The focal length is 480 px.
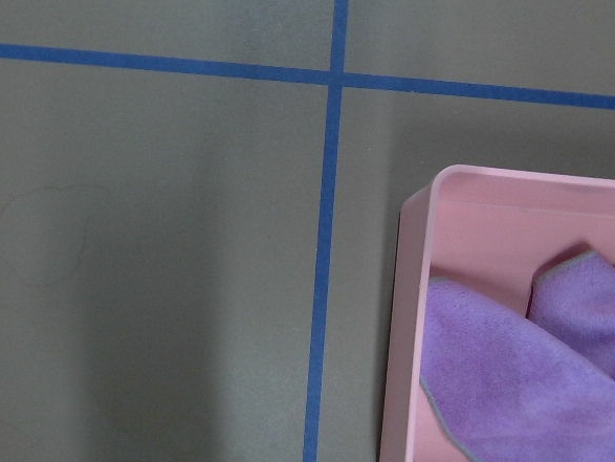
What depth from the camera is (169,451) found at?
34.7 cm

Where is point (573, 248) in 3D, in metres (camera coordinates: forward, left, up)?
(0.357, -0.197, -0.013)

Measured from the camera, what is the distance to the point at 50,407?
13.48 inches

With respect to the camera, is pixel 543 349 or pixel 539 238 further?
pixel 539 238

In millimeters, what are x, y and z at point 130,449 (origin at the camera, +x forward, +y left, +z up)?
(345, 126, -156)

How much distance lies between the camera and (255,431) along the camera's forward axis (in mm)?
349

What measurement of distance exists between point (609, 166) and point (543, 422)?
0.636ft

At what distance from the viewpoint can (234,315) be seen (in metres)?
0.35

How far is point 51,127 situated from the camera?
1.115 ft

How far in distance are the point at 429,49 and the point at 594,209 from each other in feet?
0.53

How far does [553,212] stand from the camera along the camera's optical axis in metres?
0.35

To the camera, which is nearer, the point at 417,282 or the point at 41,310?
the point at 417,282

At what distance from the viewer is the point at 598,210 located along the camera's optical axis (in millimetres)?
338

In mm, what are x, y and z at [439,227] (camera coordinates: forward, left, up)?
(350, -96, 2)

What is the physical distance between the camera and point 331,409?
0.35 m

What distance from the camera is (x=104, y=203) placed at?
1.122 feet

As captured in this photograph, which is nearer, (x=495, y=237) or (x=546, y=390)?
(x=546, y=390)

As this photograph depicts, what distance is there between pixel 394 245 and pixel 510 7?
0.642 ft

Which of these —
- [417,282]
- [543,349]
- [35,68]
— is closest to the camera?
[417,282]

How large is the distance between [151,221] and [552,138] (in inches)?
11.78

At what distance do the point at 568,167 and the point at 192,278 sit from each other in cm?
28.8

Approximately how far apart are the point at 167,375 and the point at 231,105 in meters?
0.20

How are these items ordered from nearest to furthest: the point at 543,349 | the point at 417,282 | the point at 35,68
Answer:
1. the point at 417,282
2. the point at 543,349
3. the point at 35,68
